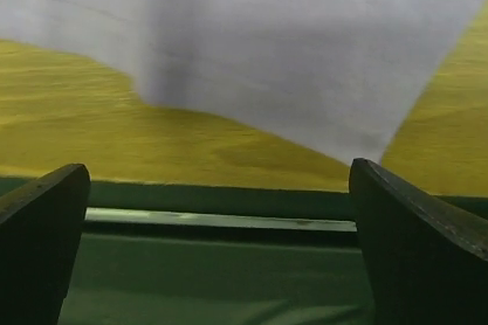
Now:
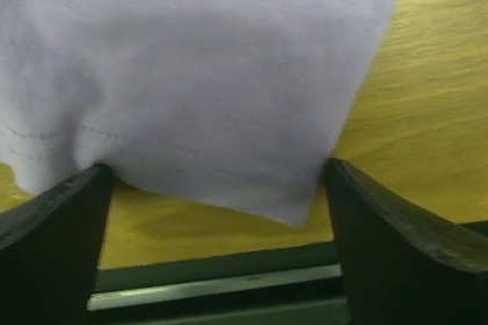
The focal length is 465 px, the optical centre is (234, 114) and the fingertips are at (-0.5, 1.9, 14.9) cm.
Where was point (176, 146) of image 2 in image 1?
[273, 84]
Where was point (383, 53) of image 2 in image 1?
[471, 27]
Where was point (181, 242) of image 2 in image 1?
[253, 171]
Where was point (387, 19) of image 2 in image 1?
out of view
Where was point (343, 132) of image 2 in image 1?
[422, 94]
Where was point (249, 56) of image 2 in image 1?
[355, 12]
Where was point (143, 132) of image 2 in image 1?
[250, 70]
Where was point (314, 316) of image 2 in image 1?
[356, 261]
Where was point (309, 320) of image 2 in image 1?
[349, 266]
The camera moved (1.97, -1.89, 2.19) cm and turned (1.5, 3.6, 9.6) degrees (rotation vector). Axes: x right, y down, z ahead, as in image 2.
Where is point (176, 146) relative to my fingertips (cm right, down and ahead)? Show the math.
In image 1: (273, 84)
Lens distortion: small
With the camera's turn undone = (273, 84) rotated by (-1.5, -3.6, -9.6) degrees = (239, 93)
Shift in x = 239 - 176 = 63 px
Pixels from centre = 239 - 234 = 5 px
Depth = (focal length * move right - pixels from centre * move ahead) / shift = (465 * 1.97 - 5 * 2.19) / 63 = (916.05 - 10.95) / 63 = 905.1 / 63 = 14.4 cm
Right of the camera = (x - centre x) * depth / focal length = (176 - 234) * 14.4 / 465 = -1.8 cm
Down from the camera = (y - centre y) * depth / focal length = (146 - 114) * 14.4 / 465 = 1.0 cm
From the fingertips = (right, down, depth) - fingertips = (-1.8, 1.0, 14.4) - (-0.5, 1.9, 14.9) = (-1.3, -0.9, -0.5) cm
If I closed now, would that point be between the fingertips? maybe
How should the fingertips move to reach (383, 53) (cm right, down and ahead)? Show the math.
In image 1: (471, 27)
Lens distortion: small
With the camera's turn undone = (471, 27) rotated by (-1.5, -3.6, -9.6) degrees = (418, 7)
Shift in y = 7 - 53 = -46 px
Pixels from centre = 7 - 114 = -107 px
Depth = (focal length * move down - pixels from centre * move ahead) / shift = (465 * (-1.89) - (-107) * 2.19) / (-46) = (-878.85 - (-234.33)) / (-46) = -644.52 / (-46) = 14.0 cm
Right of the camera = (x - centre x) * depth / focal length = (383 - 234) * 14.0 / 465 = 4.5 cm
Down from the camera = (y - centre y) * depth / focal length = (53 - 114) * 14.0 / 465 = -1.8 cm
From the fingertips = (right, down, depth) - fingertips = (4.5, -1.8, 14.0) - (-0.5, 1.9, 14.9) = (5.0, -3.7, -0.9) cm
If I closed now, would that point be between the fingertips? no
